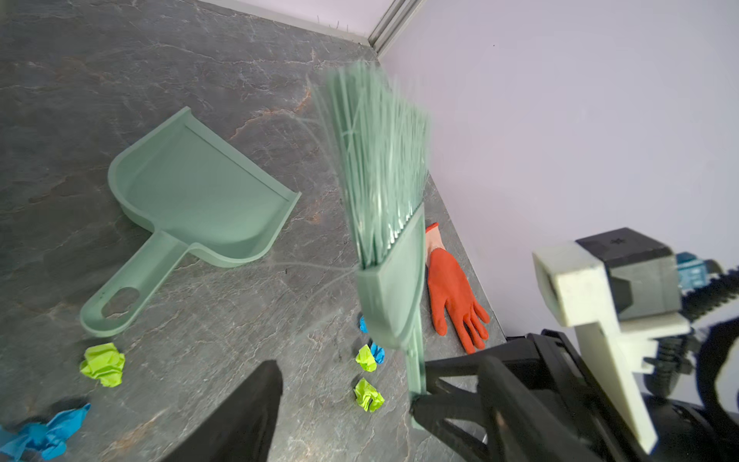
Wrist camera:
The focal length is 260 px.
How far off is the flat-lying dustpan near column 200, row 191 from the hand's fingertips (cm)?
26.3 centimetres
